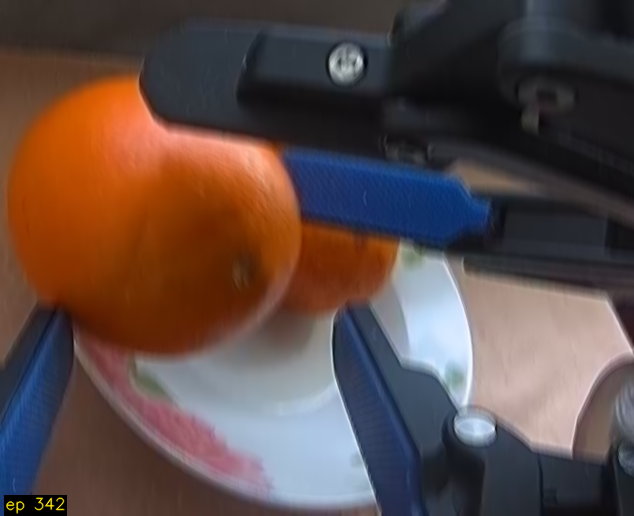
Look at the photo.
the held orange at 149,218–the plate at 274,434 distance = 4 in
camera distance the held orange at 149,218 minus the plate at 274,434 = -4 in
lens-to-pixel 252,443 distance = 7 in
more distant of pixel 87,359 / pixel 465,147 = pixel 87,359
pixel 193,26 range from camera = 4 in
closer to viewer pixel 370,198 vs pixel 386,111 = pixel 386,111
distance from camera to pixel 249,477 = 6 in
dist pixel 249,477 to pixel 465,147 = 5 in
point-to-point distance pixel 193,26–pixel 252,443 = 5 in
